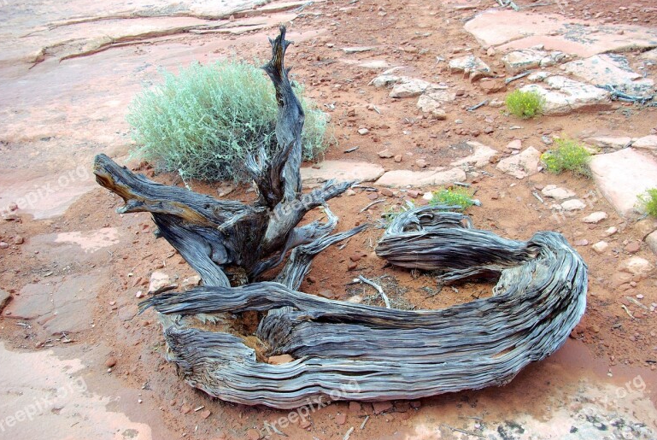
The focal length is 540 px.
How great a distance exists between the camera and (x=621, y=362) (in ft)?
8.39

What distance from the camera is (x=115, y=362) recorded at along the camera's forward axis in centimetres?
290

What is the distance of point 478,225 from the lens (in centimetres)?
361

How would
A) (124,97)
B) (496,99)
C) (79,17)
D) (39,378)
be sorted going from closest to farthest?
(39,378) < (496,99) < (124,97) < (79,17)

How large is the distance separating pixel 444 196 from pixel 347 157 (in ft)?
3.93

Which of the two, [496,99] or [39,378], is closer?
[39,378]

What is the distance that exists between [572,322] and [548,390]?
1.12 feet

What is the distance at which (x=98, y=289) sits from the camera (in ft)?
11.6

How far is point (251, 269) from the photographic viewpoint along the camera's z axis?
10.7 ft

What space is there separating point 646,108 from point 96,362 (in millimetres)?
4546

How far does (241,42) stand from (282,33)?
517 centimetres

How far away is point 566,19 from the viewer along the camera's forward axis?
21.3 feet

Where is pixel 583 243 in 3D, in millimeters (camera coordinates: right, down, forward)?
(1582, 143, 3342)

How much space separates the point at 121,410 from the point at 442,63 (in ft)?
16.4

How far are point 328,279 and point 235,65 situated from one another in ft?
10.1

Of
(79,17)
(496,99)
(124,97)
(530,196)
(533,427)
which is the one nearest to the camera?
(533,427)

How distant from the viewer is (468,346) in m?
2.45

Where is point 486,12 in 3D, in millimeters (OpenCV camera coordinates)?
(2128, -2795, 7274)

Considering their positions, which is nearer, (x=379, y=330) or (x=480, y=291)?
(x=379, y=330)

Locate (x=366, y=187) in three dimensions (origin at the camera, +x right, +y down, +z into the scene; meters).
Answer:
(0.30, -0.25, 4.17)

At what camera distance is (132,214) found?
4.34 metres

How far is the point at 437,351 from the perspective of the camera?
2448mm

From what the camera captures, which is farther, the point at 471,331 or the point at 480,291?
the point at 480,291
